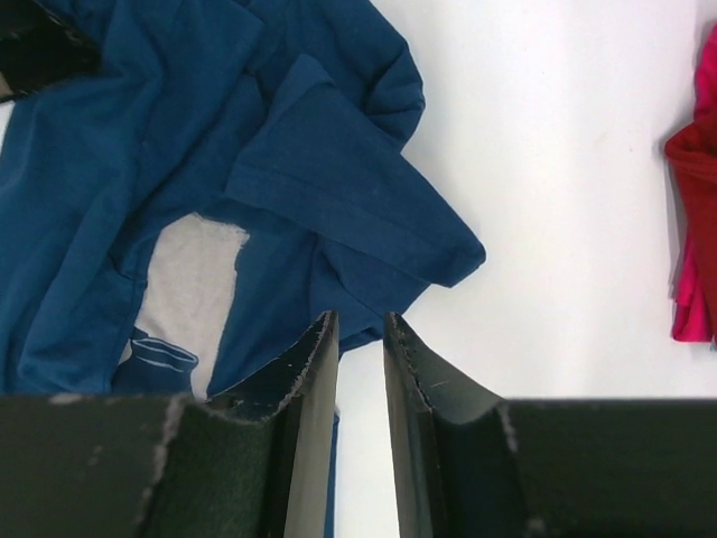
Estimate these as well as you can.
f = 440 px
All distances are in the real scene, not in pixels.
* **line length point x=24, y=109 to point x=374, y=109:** 199mm
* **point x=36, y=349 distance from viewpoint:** 272mm
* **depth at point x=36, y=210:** 259mm
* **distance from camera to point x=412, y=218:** 269mm
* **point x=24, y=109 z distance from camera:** 249mm
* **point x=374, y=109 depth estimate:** 257mm
